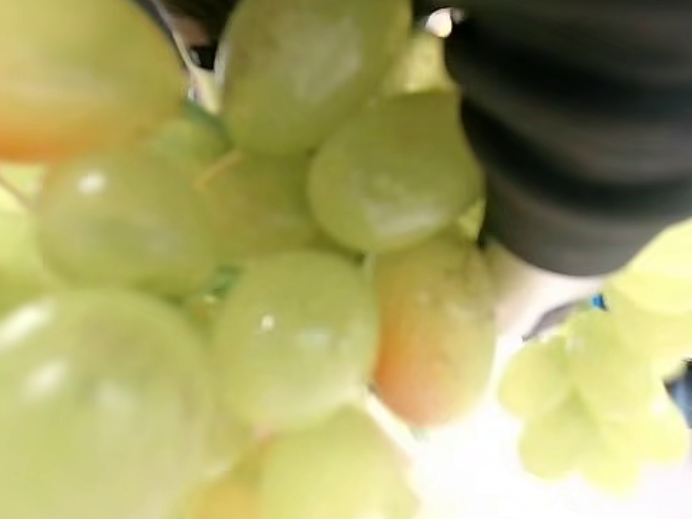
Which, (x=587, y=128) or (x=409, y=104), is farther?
(x=409, y=104)

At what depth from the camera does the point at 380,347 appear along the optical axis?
0.255 feet

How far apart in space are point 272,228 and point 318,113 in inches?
0.82

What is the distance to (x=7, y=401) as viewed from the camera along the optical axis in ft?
0.185

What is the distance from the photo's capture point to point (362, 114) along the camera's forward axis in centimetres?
7.5

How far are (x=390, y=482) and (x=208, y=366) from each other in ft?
0.125

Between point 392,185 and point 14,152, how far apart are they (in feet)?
0.188

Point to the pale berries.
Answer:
[292, 337]

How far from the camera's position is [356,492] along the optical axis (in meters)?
0.071

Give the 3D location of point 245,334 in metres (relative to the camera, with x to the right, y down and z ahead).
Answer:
(-0.015, 0.012, 0.068)

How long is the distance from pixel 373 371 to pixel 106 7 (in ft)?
0.234

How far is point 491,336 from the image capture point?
0.263ft

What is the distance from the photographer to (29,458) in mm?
56

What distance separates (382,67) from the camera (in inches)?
2.95

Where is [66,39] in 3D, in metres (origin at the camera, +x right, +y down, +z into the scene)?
(-0.039, -0.030, 0.067)

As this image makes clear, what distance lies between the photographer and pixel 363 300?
0.074 m

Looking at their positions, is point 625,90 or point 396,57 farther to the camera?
point 396,57
